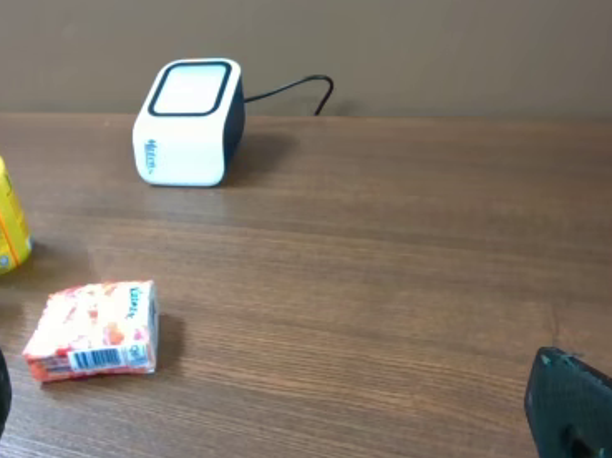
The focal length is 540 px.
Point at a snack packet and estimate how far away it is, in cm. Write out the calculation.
Location: (95, 339)
Opposite edges: (32, 336), (156, 325)
Apparent span = sqrt((156 - 32)^2 + (336 - 325)^2) = 124 px
True span ≈ 7.2 cm
Depth = focal length * true span / apparent span = 540 * 7.2 / 124 = 31.4 cm
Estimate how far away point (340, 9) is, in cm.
58.4
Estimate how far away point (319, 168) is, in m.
0.524
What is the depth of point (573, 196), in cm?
44.2
